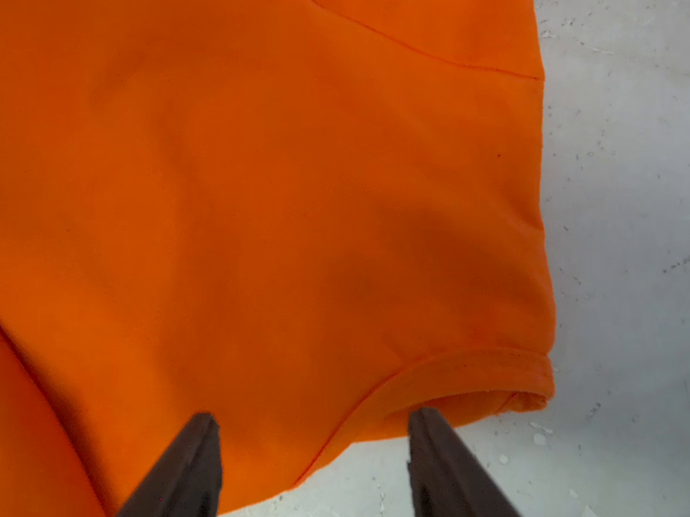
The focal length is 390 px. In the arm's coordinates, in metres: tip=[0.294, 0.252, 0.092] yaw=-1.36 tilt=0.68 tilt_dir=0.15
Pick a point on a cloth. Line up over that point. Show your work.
Cloth: at (211, 155)
Spot straight below the gripper: (307, 383)
Error right in the image ≈ -0.039 m
Error up in the image ≈ 0.081 m
Image right, in the arm's axes = (cos(yaw), sin(yaw)) = (cos(-1.36), sin(-1.36)) = (0.209, -0.978)
Image up, in the arm's axes = (-sin(yaw), cos(yaw)) = (0.978, 0.209)
Move = error right × image right + error up × image up = -0.039 × (0.209, -0.978) + 0.081 × (0.978, 0.209) = (0.071, 0.055) m
Goal = tip + move = (0.294, 0.252) + (0.071, 0.055) = (0.365, 0.307) m
Distance to move = √(0.071² + 0.055²) = 0.090 m
Lined up already (within 0.02 m)? 0.090 ≥ 0.02, so no
